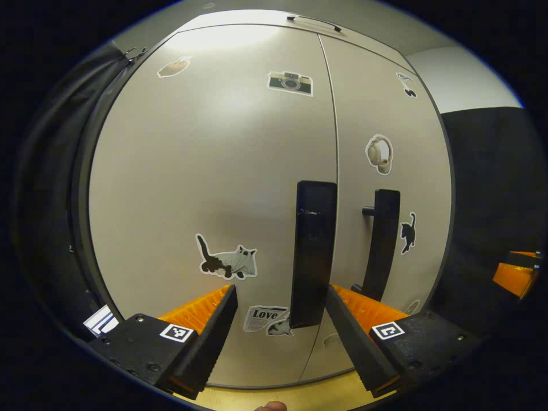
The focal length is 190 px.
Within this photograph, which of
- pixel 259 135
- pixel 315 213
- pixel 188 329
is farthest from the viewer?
pixel 259 135

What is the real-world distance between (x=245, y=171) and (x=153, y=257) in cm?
12.1

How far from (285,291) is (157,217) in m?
0.138

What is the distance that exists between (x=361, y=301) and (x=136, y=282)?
207 mm

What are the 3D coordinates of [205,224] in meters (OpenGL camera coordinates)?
(-0.056, -0.017, -0.140)

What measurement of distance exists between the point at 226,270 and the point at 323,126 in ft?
0.572

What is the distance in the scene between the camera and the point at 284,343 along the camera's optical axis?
6.19 inches

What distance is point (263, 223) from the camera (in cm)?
14.8

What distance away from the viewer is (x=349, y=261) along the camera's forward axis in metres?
0.169

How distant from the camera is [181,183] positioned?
0.444 feet

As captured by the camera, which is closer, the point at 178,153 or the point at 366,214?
the point at 178,153

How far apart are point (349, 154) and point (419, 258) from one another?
0.203 m

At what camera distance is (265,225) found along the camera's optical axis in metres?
0.148

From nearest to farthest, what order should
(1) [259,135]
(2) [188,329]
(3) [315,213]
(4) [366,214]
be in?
(2) [188,329] → (3) [315,213] → (1) [259,135] → (4) [366,214]

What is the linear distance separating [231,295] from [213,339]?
6.1cm

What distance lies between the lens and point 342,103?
161 millimetres

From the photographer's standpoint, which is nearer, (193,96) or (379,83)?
(193,96)

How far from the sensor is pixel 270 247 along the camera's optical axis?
5.89 inches

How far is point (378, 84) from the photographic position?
6.85 inches

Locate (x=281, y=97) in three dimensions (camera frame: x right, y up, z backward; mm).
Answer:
(6, 118, -147)

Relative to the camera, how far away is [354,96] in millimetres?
165

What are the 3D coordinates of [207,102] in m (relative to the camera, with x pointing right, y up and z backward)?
(-0.062, 0.107, -0.134)
